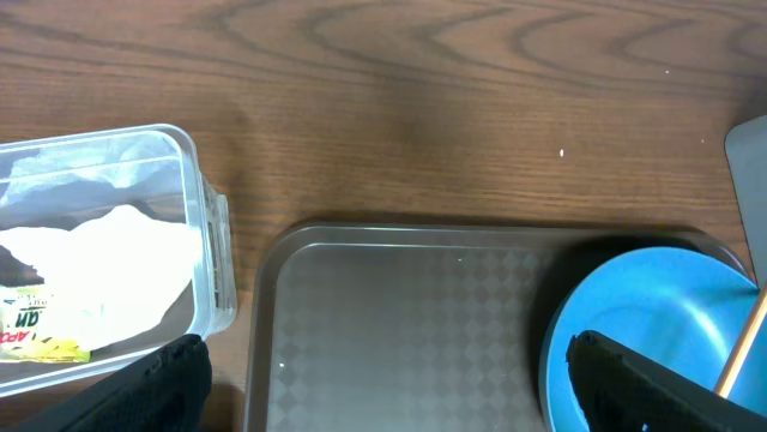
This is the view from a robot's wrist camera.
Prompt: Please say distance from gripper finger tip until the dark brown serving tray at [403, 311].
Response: approximately 21.7 cm

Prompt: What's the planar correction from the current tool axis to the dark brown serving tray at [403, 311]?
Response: 1.4 cm to the right / 13.0 cm down

